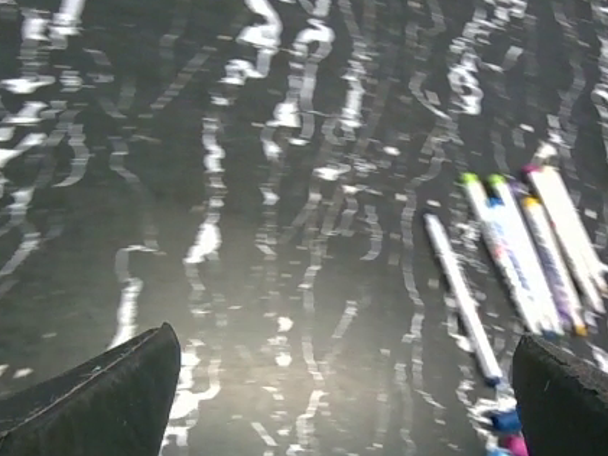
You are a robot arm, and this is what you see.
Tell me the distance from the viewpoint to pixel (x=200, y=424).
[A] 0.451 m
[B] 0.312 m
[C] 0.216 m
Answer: B
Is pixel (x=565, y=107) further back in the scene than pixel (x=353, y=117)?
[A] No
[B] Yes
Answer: B
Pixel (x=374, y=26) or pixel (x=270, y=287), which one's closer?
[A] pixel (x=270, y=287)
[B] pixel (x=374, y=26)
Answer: A
